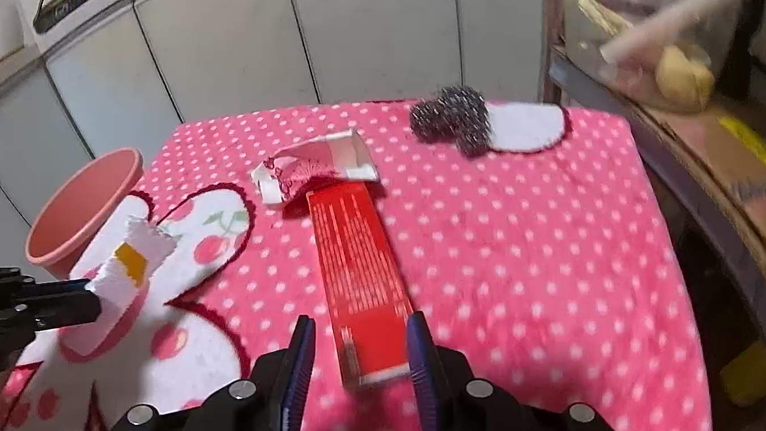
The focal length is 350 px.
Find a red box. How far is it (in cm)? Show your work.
Position in the image: (369, 306)
Edge pixels: (325, 290), (400, 275)
Apparent span = √((400 - 325)² + (290 - 275)²) = 76 px
Real span ≈ 4.0 cm
Depth = focal length × real span / apparent span = 350 × 4.0 / 76 = 18.4 cm
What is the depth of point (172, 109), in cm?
84.1
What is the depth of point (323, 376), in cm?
17.3
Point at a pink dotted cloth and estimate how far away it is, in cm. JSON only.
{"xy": [539, 265], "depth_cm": 19.3}
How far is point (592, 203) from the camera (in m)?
0.215
